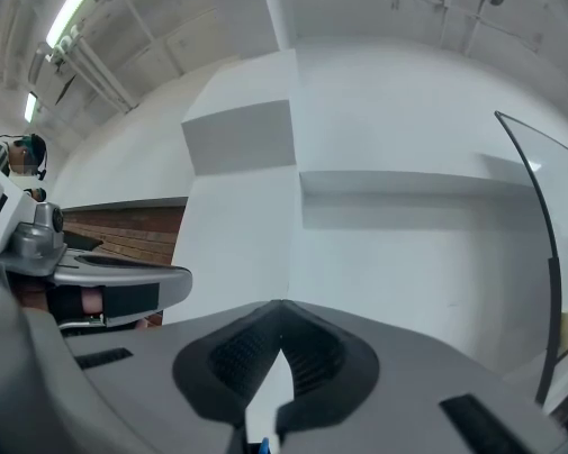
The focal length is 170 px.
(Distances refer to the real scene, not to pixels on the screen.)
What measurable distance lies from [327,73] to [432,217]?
35.98 inches

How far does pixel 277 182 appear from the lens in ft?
1.67

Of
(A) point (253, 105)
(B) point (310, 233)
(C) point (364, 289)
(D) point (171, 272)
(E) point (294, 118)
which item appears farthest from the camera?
(B) point (310, 233)

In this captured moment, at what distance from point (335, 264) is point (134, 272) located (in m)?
0.57

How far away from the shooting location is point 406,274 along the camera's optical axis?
0.51m

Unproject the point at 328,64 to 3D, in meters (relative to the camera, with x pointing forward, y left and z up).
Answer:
(0.767, -0.277, 0.993)

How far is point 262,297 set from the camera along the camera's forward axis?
0.41 meters

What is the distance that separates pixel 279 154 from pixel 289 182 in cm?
10.0

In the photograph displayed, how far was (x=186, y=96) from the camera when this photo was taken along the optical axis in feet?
3.49

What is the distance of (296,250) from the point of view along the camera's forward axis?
19.36 inches

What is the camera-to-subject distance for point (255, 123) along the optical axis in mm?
465

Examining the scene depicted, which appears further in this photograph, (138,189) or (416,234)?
(138,189)

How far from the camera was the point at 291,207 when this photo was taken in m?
0.47

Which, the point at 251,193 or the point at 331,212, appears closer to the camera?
the point at 251,193

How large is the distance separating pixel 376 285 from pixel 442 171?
17.98 inches

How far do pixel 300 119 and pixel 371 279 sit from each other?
2.095 feet

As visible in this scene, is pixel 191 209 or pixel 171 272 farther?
pixel 191 209

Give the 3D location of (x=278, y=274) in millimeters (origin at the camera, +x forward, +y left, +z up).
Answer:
(422, 14, -121)

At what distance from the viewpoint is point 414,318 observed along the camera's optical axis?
0.46m

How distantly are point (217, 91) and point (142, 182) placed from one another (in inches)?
26.24

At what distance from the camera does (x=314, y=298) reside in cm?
55.8

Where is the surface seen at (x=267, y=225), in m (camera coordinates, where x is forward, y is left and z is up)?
(0.472, 0.047, 0.004)

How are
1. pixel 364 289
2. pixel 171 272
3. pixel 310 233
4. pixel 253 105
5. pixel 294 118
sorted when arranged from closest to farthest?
1. pixel 171 272
2. pixel 253 105
3. pixel 294 118
4. pixel 364 289
5. pixel 310 233
